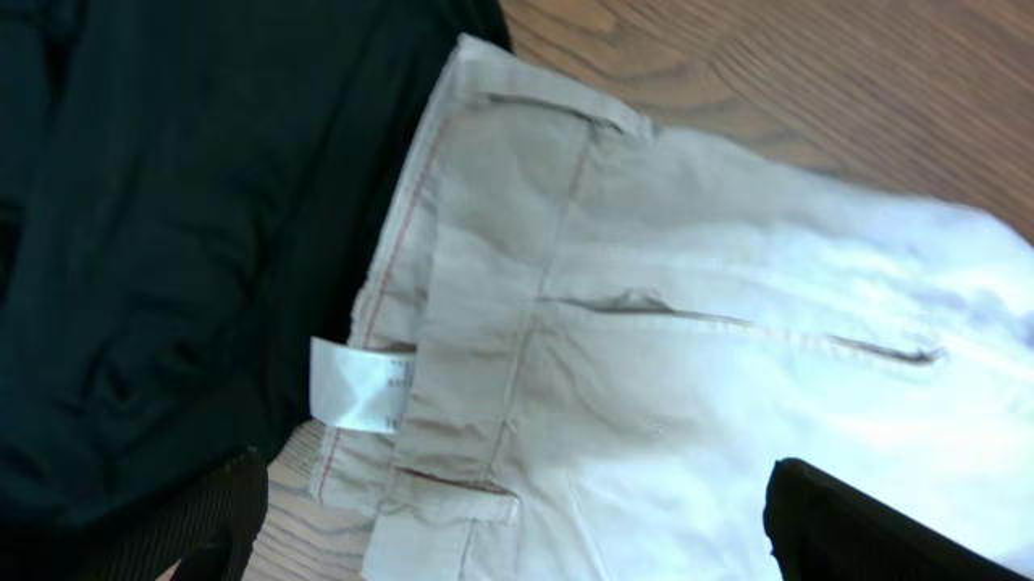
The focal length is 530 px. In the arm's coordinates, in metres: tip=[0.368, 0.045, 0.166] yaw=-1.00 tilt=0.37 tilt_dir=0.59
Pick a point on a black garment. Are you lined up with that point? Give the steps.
Black garment: pixel (217, 136)
Going straight down, the gripper lands at: (520, 332)
Gap right in the image: about -0.135 m
Gap up in the image: about 0.089 m
Image right, in the arm's axes = (cos(yaw), sin(yaw)) = (cos(-1.00), sin(-1.00)) = (0.540, -0.841)
Image up, in the arm's axes = (-sin(yaw), cos(yaw)) = (0.841, 0.540)
Move = gap right * image right + gap up * image up = -0.135 * (0.540, -0.841) + 0.089 * (0.841, 0.540) = (0.002, 0.162) m
Goal = tip + move = (0.368, 0.045) + (0.002, 0.162) = (0.370, 0.207) m
Length of the move = sqrt(0.002^2 + 0.162^2) = 0.162 m
Lined up (within 0.02 m)? 0.162 >= 0.02, so no
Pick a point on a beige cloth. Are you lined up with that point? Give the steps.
Beige cloth: pixel (687, 313)
Going straight down, the gripper lands at: (520, 332)
Gap right in the image: about 0.081 m
Gap up in the image: about 0.009 m
Image right, in the arm's axes = (cos(yaw), sin(yaw)) = (cos(-1.00), sin(-1.00)) = (0.540, -0.841)
Image up, in the arm's axes = (-sin(yaw), cos(yaw)) = (0.841, 0.540)
Move = gap right * image right + gap up * image up = 0.081 * (0.540, -0.841) + 0.009 * (0.841, 0.540) = (0.051, -0.063) m
Goal = tip + move = (0.368, 0.045) + (0.051, -0.063) = (0.419, -0.018) m
Length of the move = sqrt(0.051^2 + (-0.063)^2) = 0.081 m
Lined up (within 0.02 m)? 0.081 >= 0.02, so no
